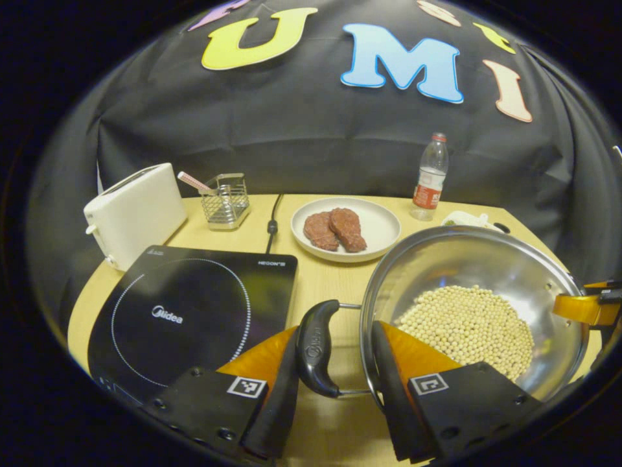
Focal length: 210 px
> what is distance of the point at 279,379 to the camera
0.072 m
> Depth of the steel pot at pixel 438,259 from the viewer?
0.207 m
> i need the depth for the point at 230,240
0.409 m
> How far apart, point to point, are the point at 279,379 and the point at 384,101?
0.620 m
